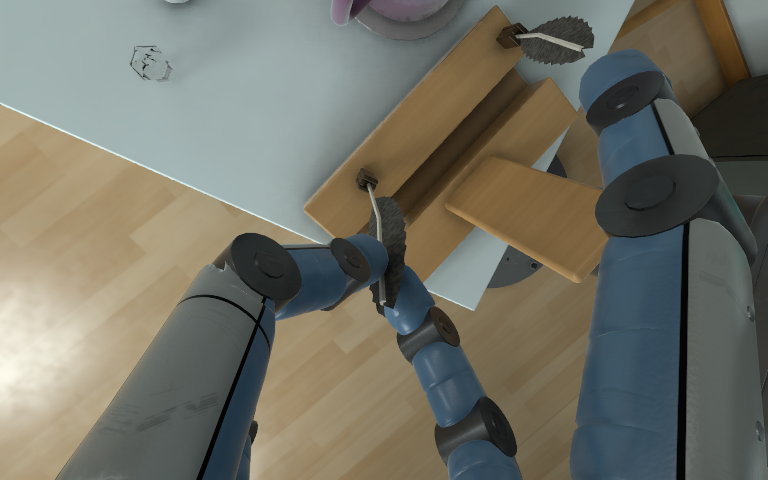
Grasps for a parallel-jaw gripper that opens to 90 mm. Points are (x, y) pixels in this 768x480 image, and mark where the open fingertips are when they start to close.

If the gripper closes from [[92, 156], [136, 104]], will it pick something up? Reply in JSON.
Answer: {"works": false, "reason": "misses"}

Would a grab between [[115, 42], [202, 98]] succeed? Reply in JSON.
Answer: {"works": true}

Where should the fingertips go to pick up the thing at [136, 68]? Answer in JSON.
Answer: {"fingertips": [[141, 98], [178, 41]]}

